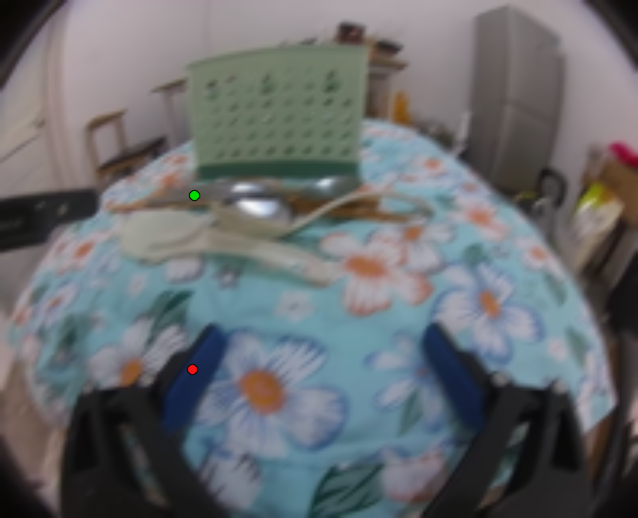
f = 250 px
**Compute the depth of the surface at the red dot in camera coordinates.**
7.3 cm

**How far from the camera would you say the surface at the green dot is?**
20.0 cm

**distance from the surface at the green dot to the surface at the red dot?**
17.8 cm

